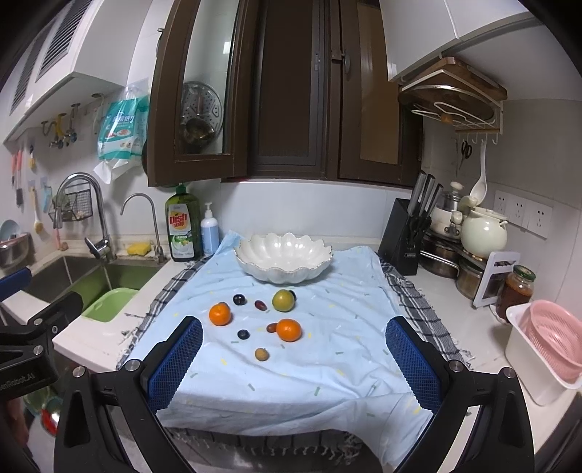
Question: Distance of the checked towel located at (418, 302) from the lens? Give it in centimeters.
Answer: 50.9 centimeters

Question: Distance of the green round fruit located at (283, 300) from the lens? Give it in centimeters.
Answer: 46.4 centimeters

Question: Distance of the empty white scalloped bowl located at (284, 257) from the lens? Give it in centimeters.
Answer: 73.1 centimeters

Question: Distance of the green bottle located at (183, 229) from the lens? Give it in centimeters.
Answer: 64.8 centimeters

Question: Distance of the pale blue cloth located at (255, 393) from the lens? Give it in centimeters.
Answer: 27.6 centimeters

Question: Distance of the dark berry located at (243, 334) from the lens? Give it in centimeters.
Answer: 38.9 centimeters

